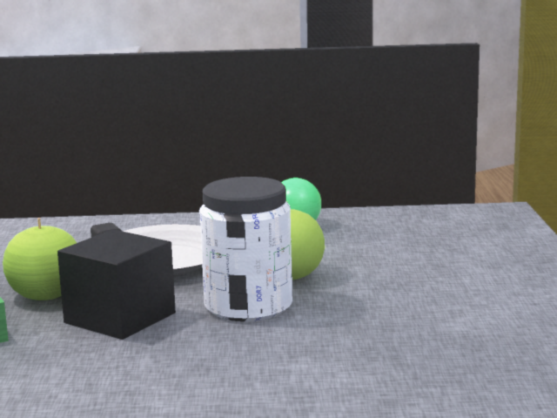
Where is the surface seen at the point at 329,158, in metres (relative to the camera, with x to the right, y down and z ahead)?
(0.078, -0.078, 1.604)

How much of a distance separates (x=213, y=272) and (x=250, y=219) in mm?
63

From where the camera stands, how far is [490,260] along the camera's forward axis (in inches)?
42.33

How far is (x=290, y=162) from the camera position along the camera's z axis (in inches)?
63.15

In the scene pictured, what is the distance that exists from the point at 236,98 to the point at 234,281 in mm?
692

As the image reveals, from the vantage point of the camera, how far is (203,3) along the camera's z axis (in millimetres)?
3700

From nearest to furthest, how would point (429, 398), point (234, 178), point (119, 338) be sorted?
1. point (429, 398)
2. point (119, 338)
3. point (234, 178)

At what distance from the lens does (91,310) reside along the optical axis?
0.92m

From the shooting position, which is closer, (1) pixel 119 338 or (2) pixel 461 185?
(1) pixel 119 338

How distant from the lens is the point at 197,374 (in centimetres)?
83.5

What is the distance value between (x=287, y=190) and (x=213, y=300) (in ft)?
0.84

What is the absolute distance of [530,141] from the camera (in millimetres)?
3082

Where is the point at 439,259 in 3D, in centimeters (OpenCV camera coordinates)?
(16.7, 5.2, 108.4)

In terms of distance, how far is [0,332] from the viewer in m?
0.90

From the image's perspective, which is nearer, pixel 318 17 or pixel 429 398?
pixel 429 398

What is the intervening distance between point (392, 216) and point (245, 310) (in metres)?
0.35

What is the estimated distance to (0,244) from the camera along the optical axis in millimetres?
1167

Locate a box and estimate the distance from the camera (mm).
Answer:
(117, 283), 890 mm
